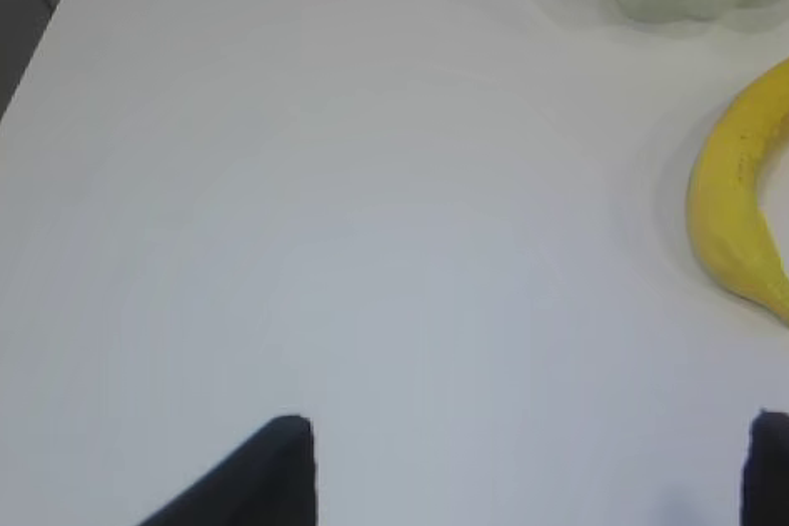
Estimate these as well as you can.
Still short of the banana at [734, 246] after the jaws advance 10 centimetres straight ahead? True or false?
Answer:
true
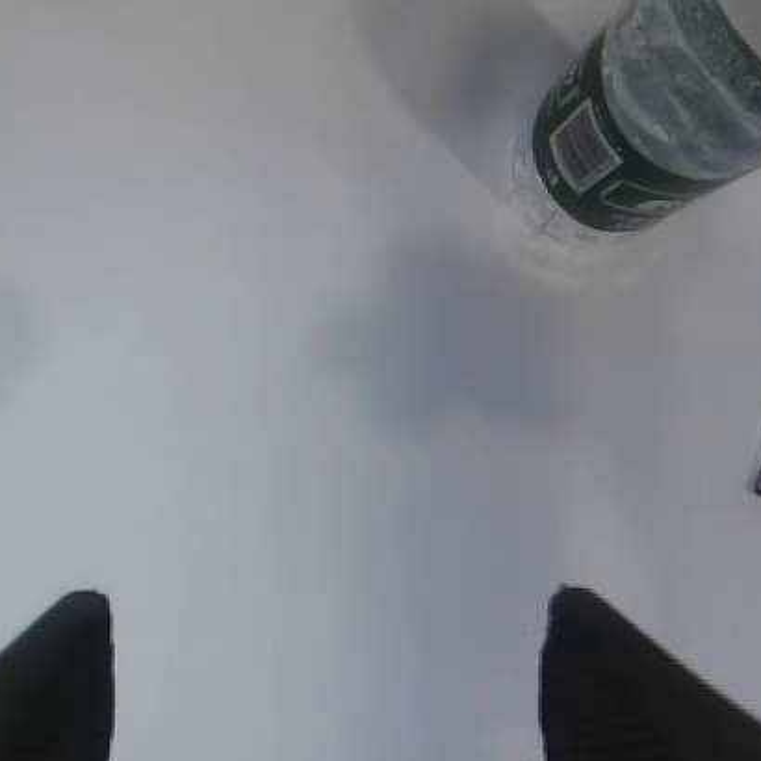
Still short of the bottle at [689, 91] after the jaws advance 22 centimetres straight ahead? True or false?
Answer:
false
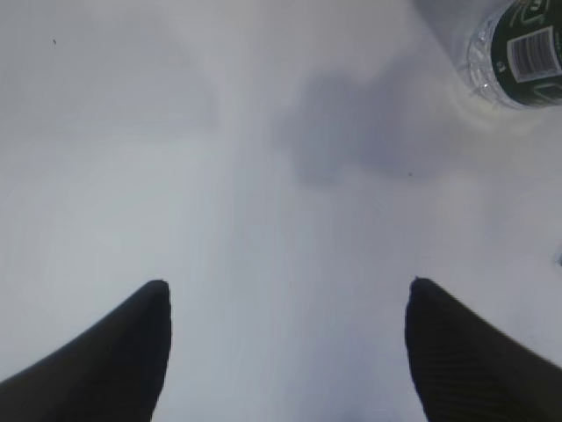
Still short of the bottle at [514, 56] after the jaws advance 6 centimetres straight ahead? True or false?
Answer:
true
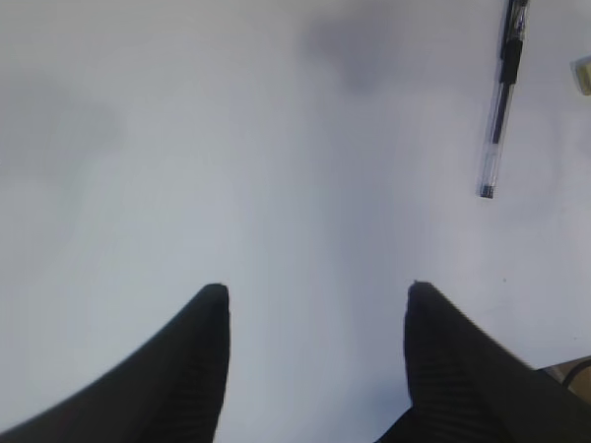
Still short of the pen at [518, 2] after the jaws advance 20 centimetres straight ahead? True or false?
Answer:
true
